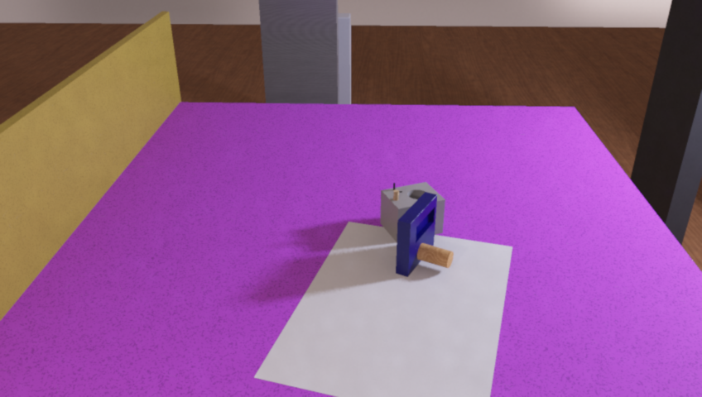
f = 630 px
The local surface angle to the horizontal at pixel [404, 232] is 90°.
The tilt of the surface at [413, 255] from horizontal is 90°.
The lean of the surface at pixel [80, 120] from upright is 0°.
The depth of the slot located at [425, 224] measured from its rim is 0.9 centimetres.
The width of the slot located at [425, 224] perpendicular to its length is 3.2 centimetres.
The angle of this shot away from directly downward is 62°.
